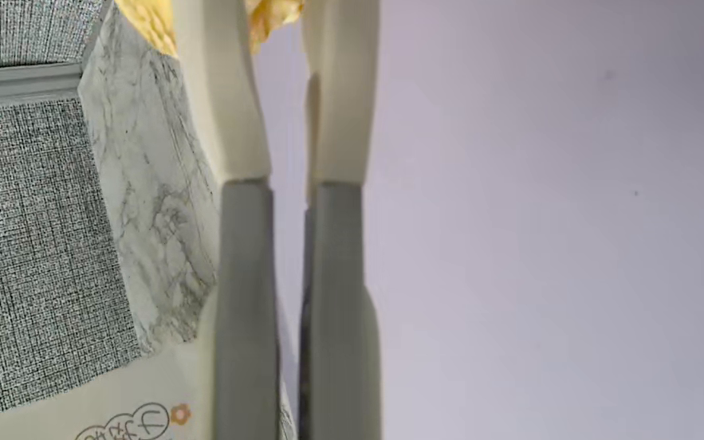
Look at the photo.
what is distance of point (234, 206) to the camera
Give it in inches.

The distance between the lens and point (234, 206) is 2.8 inches.

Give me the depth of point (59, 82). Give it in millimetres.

Point (59, 82) lies at roughly 738 millimetres from the camera.

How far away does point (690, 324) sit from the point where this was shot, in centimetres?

In this image, the depth of point (690, 324) is roughly 15.0 centimetres.

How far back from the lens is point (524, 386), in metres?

Point (524, 386) sits 0.197 metres from the camera.

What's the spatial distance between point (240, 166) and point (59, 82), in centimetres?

Point (59, 82) lies at a distance from point (240, 166) of about 80.6 centimetres.

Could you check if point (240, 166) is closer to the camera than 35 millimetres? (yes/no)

no

